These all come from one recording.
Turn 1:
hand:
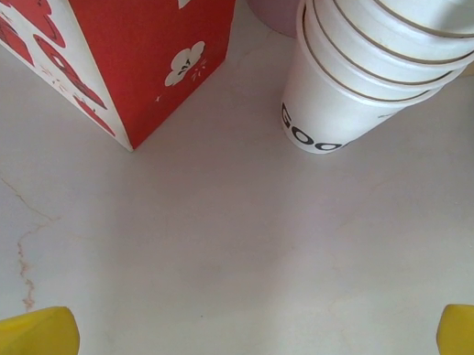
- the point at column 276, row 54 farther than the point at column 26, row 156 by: 0.044 metres
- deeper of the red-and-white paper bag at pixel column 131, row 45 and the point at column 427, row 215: the point at column 427, row 215
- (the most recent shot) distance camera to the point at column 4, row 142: 0.264 metres
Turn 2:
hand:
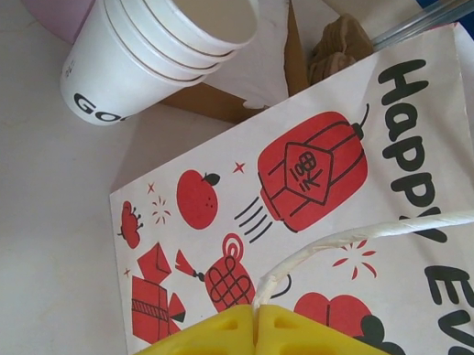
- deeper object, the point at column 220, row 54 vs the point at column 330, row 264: the point at column 220, row 54
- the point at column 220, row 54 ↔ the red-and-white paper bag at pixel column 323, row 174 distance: 0.105 metres
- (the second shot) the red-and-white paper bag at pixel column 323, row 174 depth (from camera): 0.167 metres
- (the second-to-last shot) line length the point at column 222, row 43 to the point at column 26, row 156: 0.163 metres
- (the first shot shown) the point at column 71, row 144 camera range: 0.268 metres
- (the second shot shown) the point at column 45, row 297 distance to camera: 0.248 metres
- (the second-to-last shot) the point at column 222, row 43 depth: 0.266 metres
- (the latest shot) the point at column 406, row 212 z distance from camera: 0.141 metres
